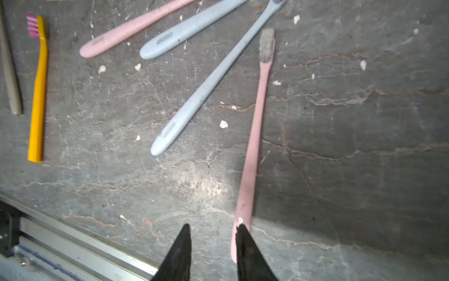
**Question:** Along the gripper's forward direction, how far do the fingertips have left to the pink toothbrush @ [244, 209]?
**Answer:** Approximately 3.9 centimeters.

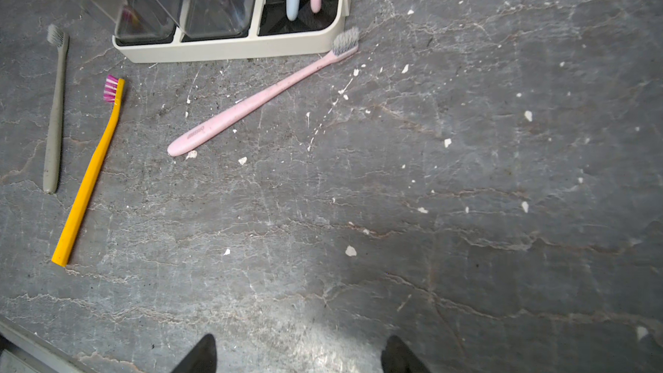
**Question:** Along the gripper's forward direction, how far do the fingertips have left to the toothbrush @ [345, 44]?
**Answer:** Approximately 15.9 centimeters.

